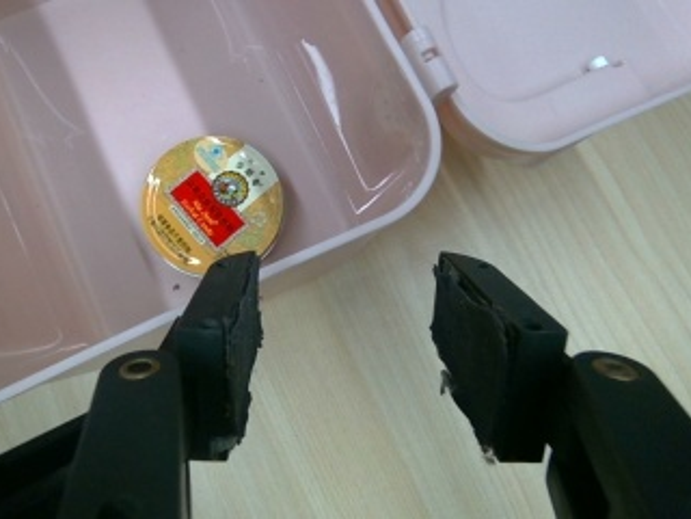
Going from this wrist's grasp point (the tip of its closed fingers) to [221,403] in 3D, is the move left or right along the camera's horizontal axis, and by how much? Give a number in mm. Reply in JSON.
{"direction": "left", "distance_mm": 19}

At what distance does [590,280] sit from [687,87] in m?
0.118

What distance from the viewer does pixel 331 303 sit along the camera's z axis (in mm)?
249

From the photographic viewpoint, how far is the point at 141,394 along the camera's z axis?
61 millimetres

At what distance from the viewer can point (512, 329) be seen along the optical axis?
0.074 m

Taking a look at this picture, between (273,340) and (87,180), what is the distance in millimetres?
131

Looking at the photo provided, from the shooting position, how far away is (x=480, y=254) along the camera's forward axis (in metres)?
0.263

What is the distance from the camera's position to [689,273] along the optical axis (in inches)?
10.85

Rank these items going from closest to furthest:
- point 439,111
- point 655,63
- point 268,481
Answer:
1. point 439,111
2. point 655,63
3. point 268,481

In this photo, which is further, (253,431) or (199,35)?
(199,35)

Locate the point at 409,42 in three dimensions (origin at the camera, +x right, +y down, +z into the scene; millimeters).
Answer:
(18, -61, 134)

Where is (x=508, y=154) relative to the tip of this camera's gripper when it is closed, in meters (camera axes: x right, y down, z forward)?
(0.050, -0.038, 0.034)

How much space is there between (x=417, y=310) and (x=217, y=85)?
0.166 meters

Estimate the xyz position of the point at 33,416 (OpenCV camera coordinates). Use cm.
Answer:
(-15.7, 7.9, 22.2)

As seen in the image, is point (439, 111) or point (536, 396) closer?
point (536, 396)

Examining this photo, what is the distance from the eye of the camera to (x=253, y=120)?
25.6cm

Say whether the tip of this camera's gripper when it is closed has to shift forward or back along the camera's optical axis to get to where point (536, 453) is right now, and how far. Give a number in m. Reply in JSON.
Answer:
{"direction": "back", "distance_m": 0.035}

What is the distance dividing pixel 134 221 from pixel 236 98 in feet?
0.288

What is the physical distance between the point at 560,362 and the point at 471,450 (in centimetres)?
19.4

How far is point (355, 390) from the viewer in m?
0.244

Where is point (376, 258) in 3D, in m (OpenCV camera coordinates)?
(0.016, -0.001, 0.256)

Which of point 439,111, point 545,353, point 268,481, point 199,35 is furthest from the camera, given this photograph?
point 199,35

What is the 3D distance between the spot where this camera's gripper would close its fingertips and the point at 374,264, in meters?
0.143

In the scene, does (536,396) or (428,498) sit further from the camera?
(428,498)

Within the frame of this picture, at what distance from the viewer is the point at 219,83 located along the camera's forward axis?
25.7cm

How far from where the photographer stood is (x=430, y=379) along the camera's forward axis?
0.819 feet

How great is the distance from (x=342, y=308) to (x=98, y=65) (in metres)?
0.191
